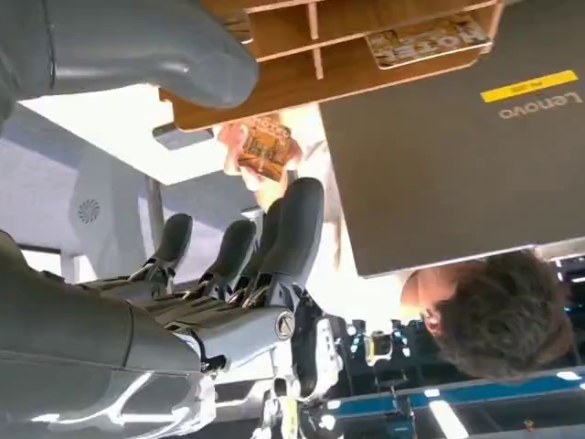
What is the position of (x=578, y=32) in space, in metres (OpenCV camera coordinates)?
(0.265, -0.175, 0.393)

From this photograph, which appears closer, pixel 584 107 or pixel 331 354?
pixel 584 107

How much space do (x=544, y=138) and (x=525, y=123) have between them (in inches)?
0.81

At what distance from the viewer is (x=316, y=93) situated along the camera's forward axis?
0.253 metres

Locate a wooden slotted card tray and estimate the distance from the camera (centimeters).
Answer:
[309, 69], 25.8 centimeters

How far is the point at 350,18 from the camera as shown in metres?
0.231

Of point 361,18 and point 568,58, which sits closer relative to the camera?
point 361,18

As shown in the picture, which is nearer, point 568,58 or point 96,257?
point 568,58

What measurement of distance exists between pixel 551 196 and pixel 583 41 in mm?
169

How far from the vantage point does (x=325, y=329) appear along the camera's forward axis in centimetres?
216.8

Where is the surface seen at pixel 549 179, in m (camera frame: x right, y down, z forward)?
(0.205, -0.032, 0.334)

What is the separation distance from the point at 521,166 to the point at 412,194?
8.9 centimetres

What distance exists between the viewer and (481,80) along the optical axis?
0.391 meters

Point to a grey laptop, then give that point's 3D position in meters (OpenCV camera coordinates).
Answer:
(491, 137), at (0.173, -0.072, 0.362)

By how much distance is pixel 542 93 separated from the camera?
371mm

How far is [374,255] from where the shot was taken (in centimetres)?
33.4

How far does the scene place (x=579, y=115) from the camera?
0.355 m

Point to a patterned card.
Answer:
(264,147)

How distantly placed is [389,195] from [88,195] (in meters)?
1.383

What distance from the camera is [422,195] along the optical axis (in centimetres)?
35.0
